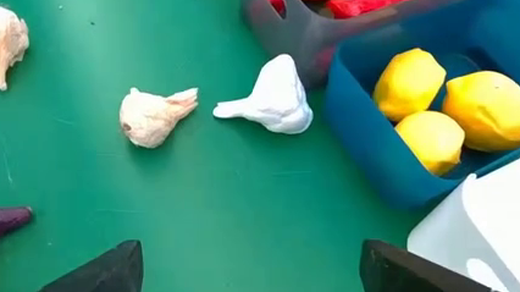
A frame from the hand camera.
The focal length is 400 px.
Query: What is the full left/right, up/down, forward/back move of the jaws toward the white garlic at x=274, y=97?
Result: 1.3 inches right, 0.7 inches up and 8.2 inches forward
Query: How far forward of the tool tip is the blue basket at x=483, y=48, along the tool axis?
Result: ~11.4 inches
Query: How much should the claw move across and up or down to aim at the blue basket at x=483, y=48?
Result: 9.4 inches right and 2.1 inches up
